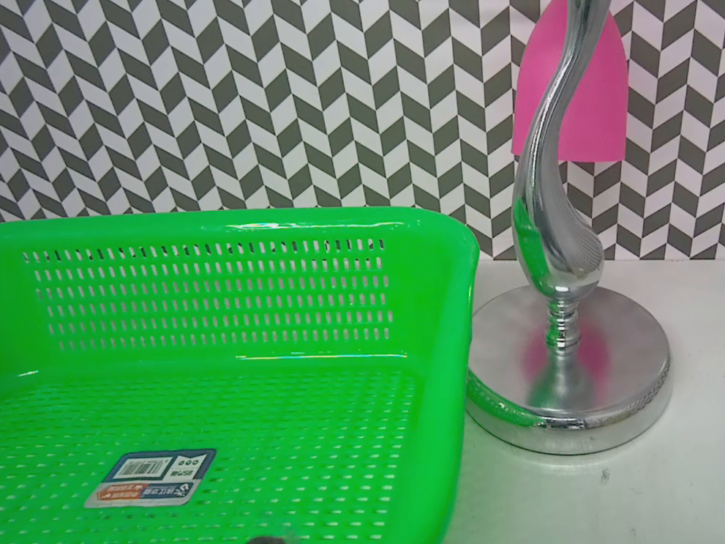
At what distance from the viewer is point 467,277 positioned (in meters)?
0.27

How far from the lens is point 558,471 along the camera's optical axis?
26.9 cm

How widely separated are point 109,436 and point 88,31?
328 millimetres

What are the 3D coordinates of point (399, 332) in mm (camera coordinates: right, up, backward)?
(30, -41, -356)

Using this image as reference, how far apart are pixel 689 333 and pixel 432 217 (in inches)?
8.69

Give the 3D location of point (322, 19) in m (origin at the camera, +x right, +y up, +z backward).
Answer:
(-0.028, 0.194, -0.417)

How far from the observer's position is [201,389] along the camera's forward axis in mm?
376

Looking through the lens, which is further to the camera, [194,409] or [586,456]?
[194,409]

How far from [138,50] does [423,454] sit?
0.44 meters

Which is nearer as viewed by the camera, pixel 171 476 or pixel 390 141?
pixel 171 476

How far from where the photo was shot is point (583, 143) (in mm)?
315

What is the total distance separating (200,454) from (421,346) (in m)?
0.15

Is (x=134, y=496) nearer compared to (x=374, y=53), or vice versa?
(x=134, y=496)

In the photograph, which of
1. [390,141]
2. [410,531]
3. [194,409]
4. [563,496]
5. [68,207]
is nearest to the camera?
[410,531]

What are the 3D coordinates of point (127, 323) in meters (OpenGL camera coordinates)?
(-0.162, -0.034, -0.403)

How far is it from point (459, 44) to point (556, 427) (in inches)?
11.29

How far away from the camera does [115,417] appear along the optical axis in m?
0.37

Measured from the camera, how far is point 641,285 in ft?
1.30

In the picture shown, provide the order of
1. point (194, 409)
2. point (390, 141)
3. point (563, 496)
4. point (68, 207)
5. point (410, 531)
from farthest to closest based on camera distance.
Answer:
point (68, 207)
point (390, 141)
point (194, 409)
point (563, 496)
point (410, 531)

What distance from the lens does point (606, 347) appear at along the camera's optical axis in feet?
1.03

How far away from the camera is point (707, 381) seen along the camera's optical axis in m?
0.30

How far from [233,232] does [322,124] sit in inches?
6.08

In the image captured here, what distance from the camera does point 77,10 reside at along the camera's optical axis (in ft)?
1.57
